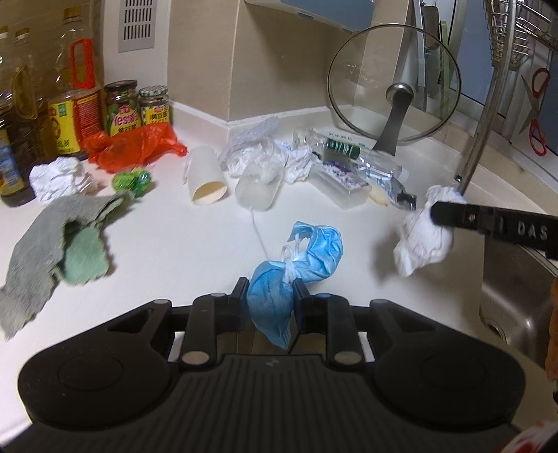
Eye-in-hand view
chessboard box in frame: Nope.
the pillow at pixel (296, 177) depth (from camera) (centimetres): No pillow in view.
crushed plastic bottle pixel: (352, 156)
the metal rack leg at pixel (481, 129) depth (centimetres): 29.1
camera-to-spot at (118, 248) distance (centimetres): 24.3
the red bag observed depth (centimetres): 34.6
